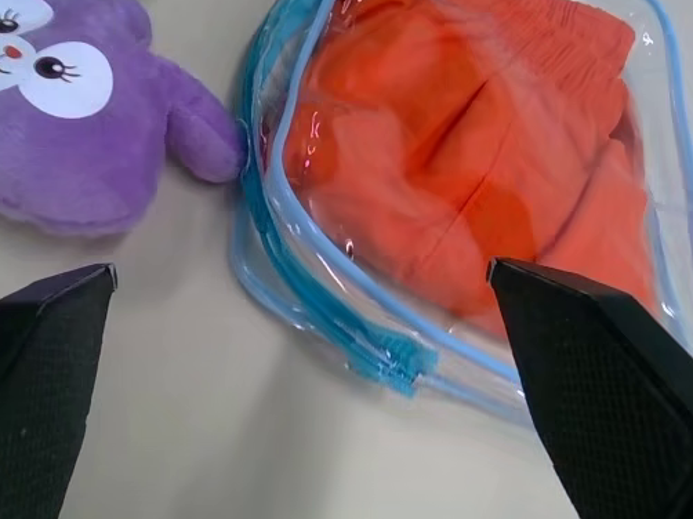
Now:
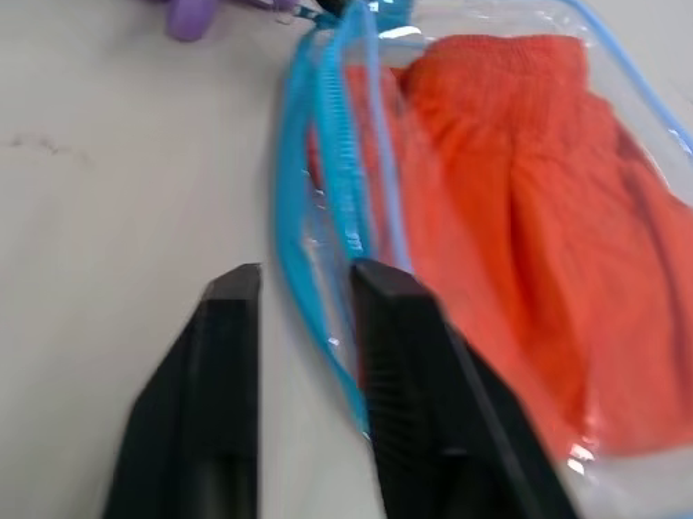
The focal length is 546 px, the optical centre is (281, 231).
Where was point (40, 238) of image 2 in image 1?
out of view
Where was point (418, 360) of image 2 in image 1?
on the gripper
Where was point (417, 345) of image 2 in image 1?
on the gripper
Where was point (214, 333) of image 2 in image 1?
on the gripper
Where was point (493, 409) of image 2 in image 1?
on the gripper
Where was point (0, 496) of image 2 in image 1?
out of view
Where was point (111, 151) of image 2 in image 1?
out of view
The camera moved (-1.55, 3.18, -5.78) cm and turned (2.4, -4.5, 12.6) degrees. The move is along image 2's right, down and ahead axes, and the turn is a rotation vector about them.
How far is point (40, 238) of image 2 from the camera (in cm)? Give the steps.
In image 1: out of view, so can't triangulate
Depth by eye ~ 20.7 cm
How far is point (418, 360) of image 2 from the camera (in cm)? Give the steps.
In image 1: it moves with the camera, so can't triangulate
Depth by eye ~ 6.7 cm
